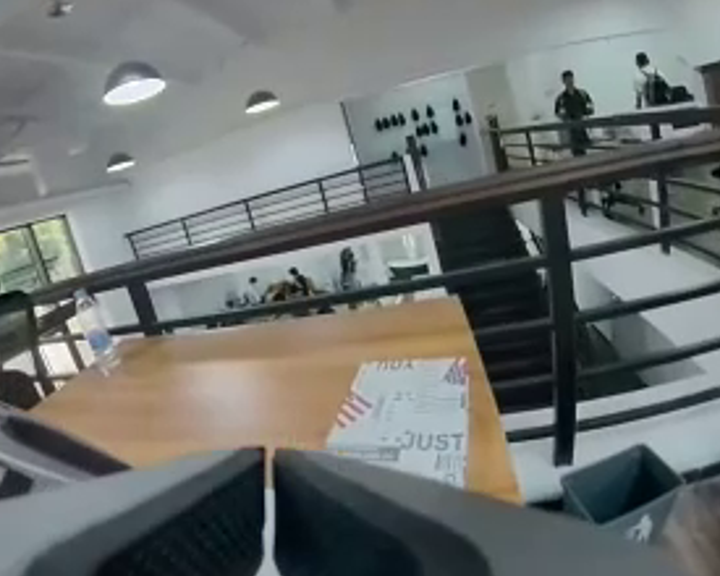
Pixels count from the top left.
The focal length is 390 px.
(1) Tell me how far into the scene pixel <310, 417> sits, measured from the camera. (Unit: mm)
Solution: 609 millimeters.
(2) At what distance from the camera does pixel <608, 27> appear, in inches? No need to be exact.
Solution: 219 inches.
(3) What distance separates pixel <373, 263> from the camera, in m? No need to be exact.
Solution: 7.36 meters.
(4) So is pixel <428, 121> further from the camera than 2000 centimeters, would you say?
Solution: No.
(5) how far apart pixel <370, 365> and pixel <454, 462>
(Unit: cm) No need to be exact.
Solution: 26 centimeters.
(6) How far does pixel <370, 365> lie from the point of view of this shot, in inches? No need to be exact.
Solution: 26 inches.
